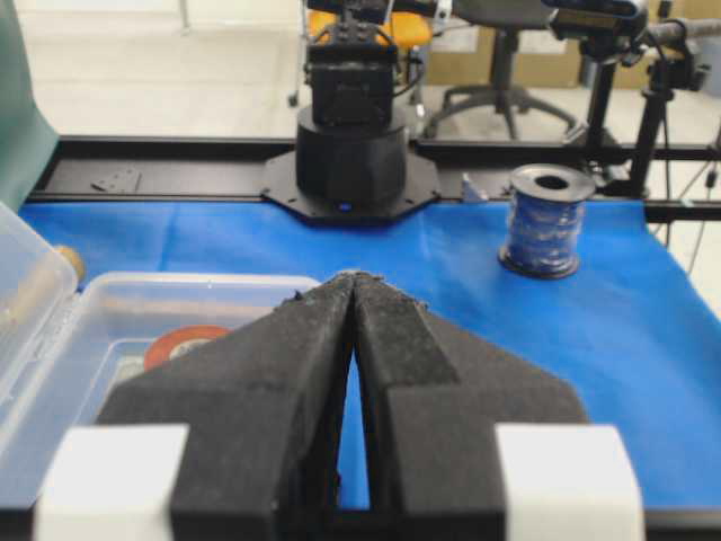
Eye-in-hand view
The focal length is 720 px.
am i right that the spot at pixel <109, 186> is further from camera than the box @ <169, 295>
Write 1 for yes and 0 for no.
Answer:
1
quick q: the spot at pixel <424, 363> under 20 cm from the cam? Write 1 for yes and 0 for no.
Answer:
1
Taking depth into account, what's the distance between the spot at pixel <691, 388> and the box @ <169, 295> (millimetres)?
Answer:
Roughly 399 mm.
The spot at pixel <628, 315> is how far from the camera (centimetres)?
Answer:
Roughly 62 cm.
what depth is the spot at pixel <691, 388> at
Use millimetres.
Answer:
Roughly 536 mm.
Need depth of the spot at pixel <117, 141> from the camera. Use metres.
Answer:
Roughly 0.91 m.
